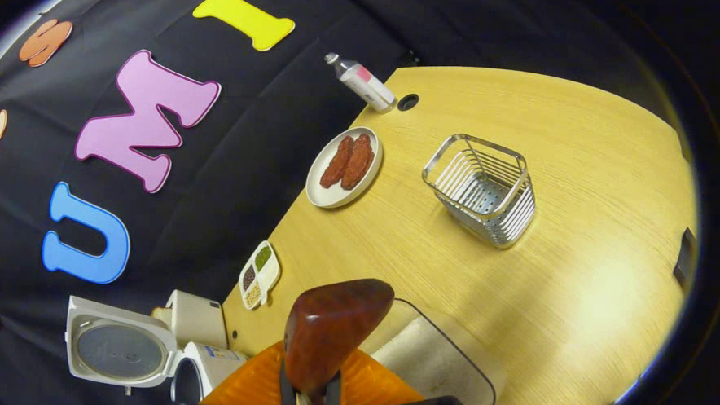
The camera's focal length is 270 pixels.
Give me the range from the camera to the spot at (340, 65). 48.7 centimeters.
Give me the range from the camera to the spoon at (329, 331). 7.6 centimeters.
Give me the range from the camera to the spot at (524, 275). 24.1 centimeters.
